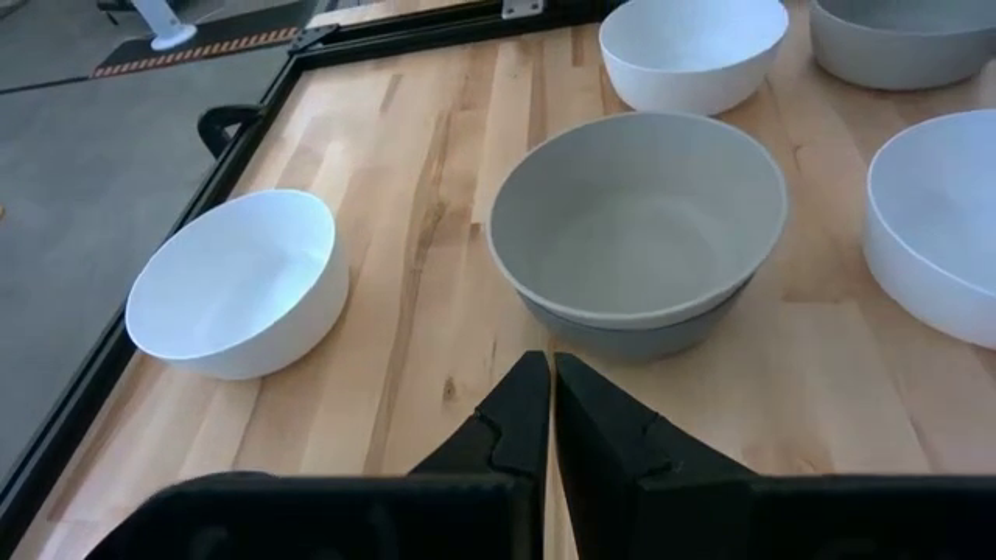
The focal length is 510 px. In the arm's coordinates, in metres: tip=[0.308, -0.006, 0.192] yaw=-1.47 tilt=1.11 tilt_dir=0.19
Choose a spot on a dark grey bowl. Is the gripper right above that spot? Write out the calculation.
Dark grey bowl: pixel (617, 344)
Going straight down, the gripper lands: below the picture
Gap right in the picture ~ 0.030 m
Gap up in the picture ~ 0.114 m
Picture right, in the arm's axes = (cos(yaw), sin(yaw)) = (cos(-1.47), sin(-1.47)) = (0.101, -0.995)
Picture up, in the arm's axes = (-sin(yaw), cos(yaw)) = (0.995, 0.101)
Move = gap right * picture right + gap up * picture up = 0.030 * (0.101, -0.995) + 0.114 * (0.995, 0.101) = (0.116, -0.018) m
New position = tip + move = (0.308, -0.006) + (0.116, -0.018) = (0.424, -0.024) m
Distance to move = sqrt(0.116**2 + (-0.018)**2) = 0.117 m
Lined up (within 0.02 m)? 0.117 >= 0.02, so no
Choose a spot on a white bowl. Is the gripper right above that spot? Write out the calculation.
White bowl: pixel (237, 297)
Going straight down, the gripper lands: below the picture
Gap right in the picture ~ -0.270 m
Gap up in the picture ~ 0.217 m
Picture right, in the arm's axes = (cos(yaw), sin(yaw)) = (cos(-1.47), sin(-1.47)) = (0.101, -0.995)
Picture up, in the arm's axes = (-sin(yaw), cos(yaw)) = (0.995, 0.101)
Move = gap right * picture right + gap up * picture up = -0.270 * (0.101, -0.995) + 0.217 * (0.995, 0.101) = (0.189, 0.291) m
New position = tip + move = (0.308, -0.006) + (0.189, 0.291) = (0.497, 0.285) m
Distance to move = sqrt(0.189**2 + 0.291**2) = 0.347 m
Lined up (within 0.02 m)? 0.347 >= 0.02, so no
